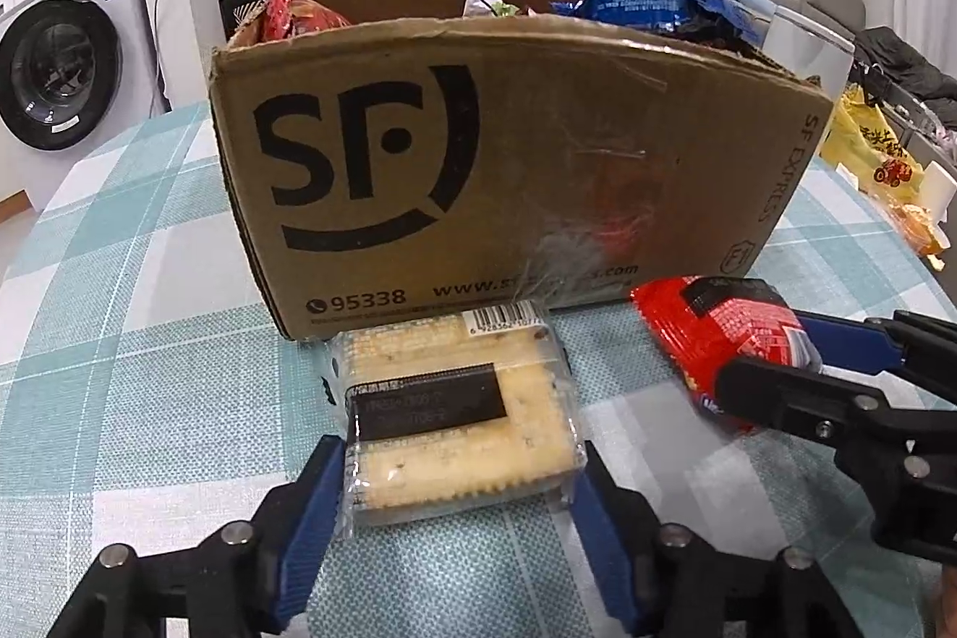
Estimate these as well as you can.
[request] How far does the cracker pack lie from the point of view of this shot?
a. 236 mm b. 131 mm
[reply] b
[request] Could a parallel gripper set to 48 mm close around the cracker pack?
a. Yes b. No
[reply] b
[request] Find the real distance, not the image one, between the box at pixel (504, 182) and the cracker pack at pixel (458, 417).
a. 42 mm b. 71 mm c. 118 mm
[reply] b
